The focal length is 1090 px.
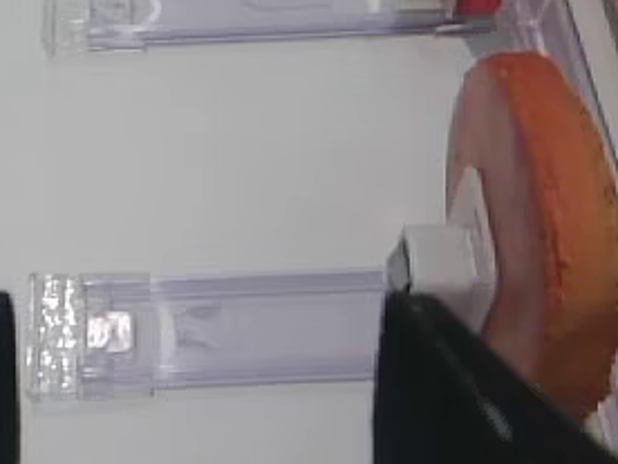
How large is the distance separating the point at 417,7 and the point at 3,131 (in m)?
0.156

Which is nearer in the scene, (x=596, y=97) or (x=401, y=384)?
(x=401, y=384)

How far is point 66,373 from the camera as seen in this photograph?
340 millimetres

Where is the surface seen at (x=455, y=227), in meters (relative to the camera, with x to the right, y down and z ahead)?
(0.039, -0.002, 0.303)

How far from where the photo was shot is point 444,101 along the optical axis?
388mm

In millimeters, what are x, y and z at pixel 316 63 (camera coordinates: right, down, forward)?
(3, -60, 396)

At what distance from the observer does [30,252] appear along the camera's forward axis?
1.179 feet

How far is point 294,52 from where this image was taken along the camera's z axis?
398 mm

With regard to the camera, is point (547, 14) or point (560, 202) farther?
point (547, 14)

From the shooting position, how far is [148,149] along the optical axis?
0.378 m

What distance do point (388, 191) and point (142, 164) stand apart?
8.4 cm

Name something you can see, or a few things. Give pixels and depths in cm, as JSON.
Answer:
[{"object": "upright orange bun", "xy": [542, 232], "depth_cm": 24.9}]

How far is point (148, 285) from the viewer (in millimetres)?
354

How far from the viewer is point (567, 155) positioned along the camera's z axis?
25.4 cm

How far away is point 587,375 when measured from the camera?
0.258 m

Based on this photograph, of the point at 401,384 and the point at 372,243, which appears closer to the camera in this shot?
the point at 401,384

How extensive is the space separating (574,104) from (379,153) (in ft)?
0.386

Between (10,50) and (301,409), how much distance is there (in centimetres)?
17.2
